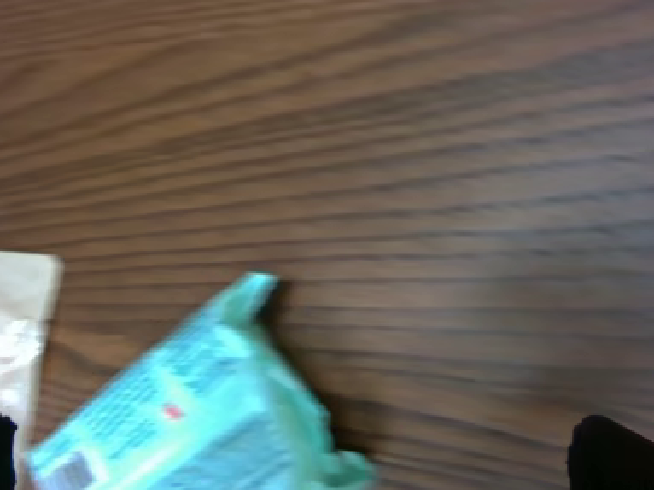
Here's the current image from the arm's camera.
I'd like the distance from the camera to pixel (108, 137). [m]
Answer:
The camera is 0.228m from pixel (108, 137).
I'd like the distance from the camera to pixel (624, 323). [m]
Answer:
The camera is 0.152m from pixel (624, 323).
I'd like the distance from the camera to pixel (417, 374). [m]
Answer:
The camera is 0.170m from pixel (417, 374).
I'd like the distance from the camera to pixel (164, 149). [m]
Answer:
The camera is 0.216m from pixel (164, 149).
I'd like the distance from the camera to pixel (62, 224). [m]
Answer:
The camera is 0.231m from pixel (62, 224).
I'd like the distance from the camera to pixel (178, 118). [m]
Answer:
The camera is 0.216m from pixel (178, 118).
